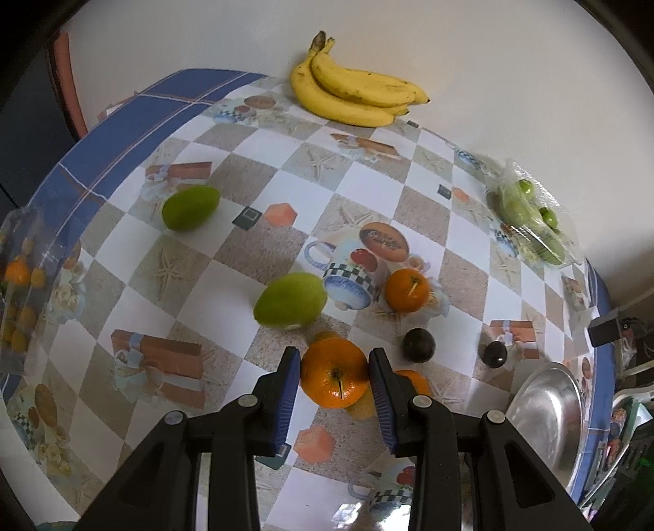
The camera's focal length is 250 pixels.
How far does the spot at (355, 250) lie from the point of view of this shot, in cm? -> Approx. 23.2 centimeters.
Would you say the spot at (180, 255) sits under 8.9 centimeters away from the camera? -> No.
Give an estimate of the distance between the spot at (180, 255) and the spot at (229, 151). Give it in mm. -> Approx. 145 millimeters.
